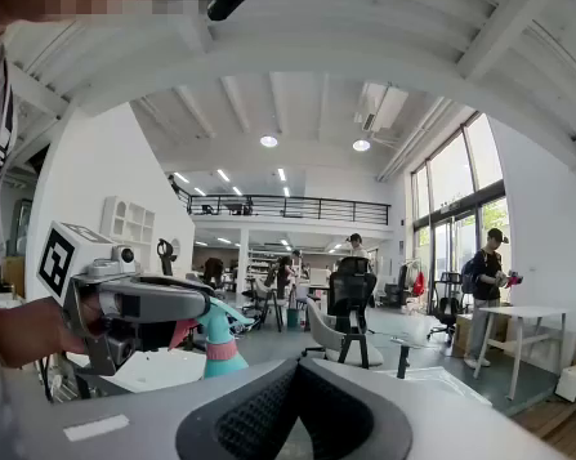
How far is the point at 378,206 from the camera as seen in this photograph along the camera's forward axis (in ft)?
22.021

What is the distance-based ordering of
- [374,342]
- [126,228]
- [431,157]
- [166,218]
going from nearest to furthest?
[374,342]
[126,228]
[166,218]
[431,157]

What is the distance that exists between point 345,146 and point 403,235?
12.547 feet

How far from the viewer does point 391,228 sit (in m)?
6.330

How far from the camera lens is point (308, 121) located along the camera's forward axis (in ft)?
20.083

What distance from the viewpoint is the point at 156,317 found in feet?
0.460

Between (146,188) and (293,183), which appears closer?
(146,188)

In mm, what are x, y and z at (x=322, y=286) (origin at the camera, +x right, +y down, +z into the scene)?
(578, 939, 3100)

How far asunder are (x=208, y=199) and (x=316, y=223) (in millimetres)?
4279

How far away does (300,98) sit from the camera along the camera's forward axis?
5257mm

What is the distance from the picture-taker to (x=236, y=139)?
6990 millimetres

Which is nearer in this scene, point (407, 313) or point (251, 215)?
point (407, 313)

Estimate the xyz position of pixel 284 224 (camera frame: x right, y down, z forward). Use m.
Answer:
(-0.132, -0.175, 6.543)

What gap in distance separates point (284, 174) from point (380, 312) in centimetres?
593.2

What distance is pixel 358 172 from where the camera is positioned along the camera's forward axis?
6.900 metres

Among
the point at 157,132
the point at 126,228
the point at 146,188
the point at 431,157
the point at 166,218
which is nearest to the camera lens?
the point at 126,228

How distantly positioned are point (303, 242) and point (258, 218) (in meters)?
1.995

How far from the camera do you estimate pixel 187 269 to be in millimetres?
4743

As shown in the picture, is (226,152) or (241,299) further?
(226,152)

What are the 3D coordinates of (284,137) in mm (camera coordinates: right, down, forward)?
(-164, -3442, 7022)

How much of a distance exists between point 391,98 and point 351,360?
5.338 m

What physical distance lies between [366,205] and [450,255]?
11.638 ft

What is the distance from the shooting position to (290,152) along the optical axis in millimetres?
7011
